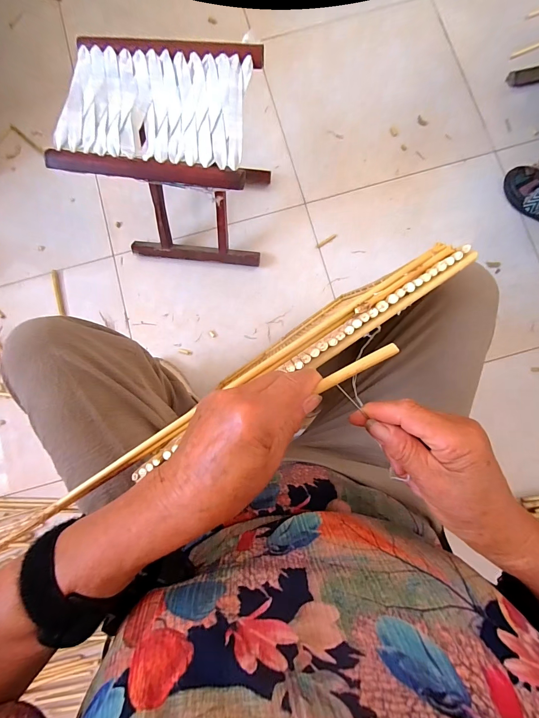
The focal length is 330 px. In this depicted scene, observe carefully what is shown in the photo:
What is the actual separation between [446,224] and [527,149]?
10.70 inches

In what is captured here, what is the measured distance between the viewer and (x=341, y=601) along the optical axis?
7.70 inches

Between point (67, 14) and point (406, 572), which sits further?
point (67, 14)

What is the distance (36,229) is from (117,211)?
0.657 ft

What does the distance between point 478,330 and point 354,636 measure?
319mm

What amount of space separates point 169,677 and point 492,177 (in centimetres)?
103.1

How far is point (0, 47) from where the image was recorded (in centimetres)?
80.7

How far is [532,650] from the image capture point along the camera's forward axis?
173mm

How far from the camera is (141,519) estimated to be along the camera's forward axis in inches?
7.62

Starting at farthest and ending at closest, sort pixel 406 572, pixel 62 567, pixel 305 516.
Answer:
1. pixel 305 516
2. pixel 406 572
3. pixel 62 567

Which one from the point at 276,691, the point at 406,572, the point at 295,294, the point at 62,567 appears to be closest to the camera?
the point at 276,691

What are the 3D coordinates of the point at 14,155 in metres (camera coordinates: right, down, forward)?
(-0.631, -0.502, 0.812)

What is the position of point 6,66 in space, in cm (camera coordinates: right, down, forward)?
(-64.7, -72.1, 80.9)

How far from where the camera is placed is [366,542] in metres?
0.241

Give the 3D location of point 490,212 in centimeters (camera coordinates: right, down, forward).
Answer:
(51.4, -34.1, 76.5)

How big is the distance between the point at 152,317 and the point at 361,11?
37.14 inches

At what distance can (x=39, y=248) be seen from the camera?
31.48 inches

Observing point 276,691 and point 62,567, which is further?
point 62,567

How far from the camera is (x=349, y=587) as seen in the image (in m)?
0.203

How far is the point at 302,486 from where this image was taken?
0.309 metres

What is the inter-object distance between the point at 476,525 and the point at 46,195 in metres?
1.042

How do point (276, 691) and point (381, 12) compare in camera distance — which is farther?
point (381, 12)

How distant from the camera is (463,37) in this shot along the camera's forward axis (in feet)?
2.638
